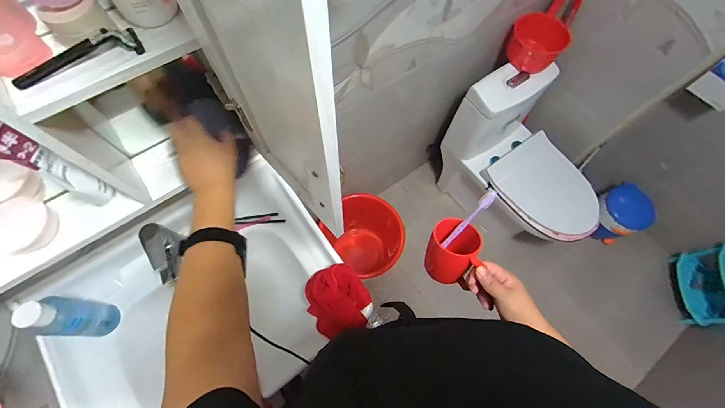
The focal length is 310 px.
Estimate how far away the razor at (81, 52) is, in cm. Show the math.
Opposite edges: (11, 81), (141, 43)
True size across the line of sight ≈ 14.4 cm
Apparent size = √((141 - 11)² + (81 - 43)²) = 135 px
Depth = focal length · true size / apparent size = 310 · 14.4 / 135 = 33.1 cm
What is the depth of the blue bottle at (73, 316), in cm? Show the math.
Opposite edges: (11, 315), (121, 317)
True size across the line of sight ≈ 21.7 cm
Apparent size = √((121 - 11)² + (317 - 315)²) = 110 px
Depth = focal length · true size / apparent size = 310 · 21.7 / 110 = 61.2 cm
